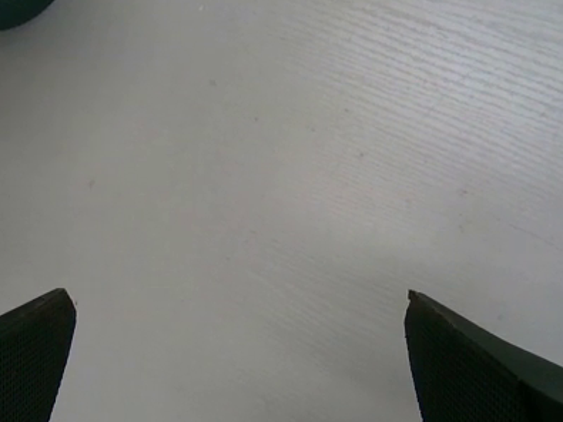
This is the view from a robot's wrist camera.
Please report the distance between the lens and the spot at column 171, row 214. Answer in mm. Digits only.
398

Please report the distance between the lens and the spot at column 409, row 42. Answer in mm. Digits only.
349

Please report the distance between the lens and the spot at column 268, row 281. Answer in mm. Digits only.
374

